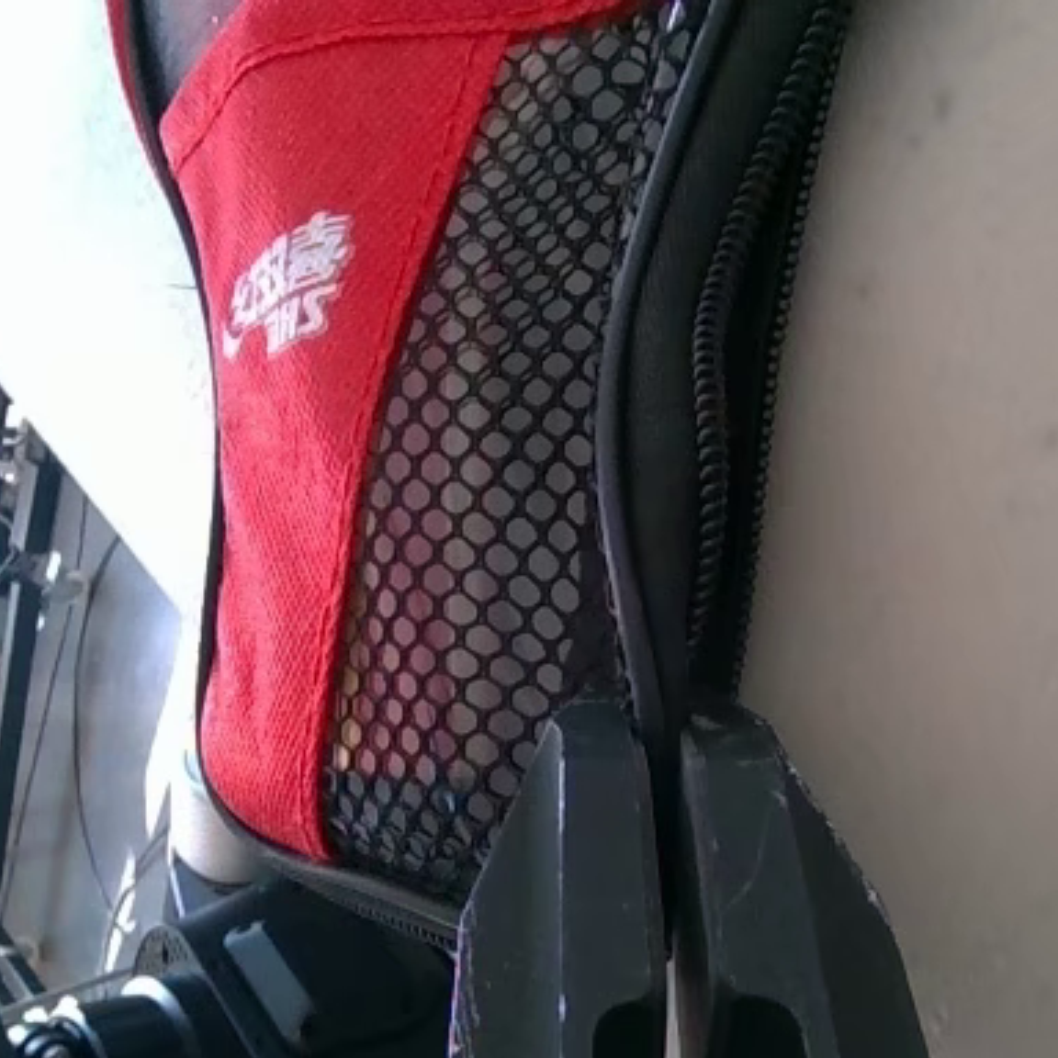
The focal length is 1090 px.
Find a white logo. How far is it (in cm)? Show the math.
Location: (285, 296)
Edges: (268, 346), (311, 215)
Size in the image = √((311 - 268)² + (346 - 215)²) = 138 px
Actual size ≈ 1.8 cm
Distance from the camera = focal length × actual size / size in the image = 1090 × 1.8 / 138 = 14.2 cm
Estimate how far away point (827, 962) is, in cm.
7.9
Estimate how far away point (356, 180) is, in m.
0.140
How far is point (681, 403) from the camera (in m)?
0.112
